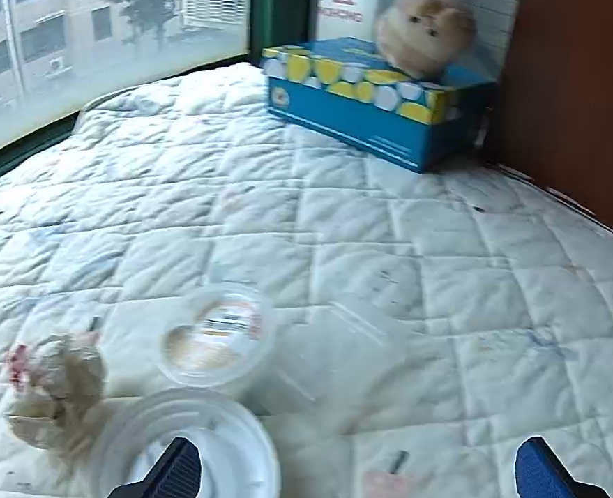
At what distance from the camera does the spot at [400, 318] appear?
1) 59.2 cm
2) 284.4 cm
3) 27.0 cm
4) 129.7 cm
3) 27.0 cm
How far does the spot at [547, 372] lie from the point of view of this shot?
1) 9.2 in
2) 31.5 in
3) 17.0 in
1) 9.2 in
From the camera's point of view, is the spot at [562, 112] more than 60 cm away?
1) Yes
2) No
2) No
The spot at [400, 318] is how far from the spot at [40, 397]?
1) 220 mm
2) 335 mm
1) 220 mm
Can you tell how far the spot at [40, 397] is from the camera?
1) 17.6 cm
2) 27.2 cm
1) 17.6 cm
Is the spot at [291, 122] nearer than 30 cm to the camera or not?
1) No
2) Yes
1) No
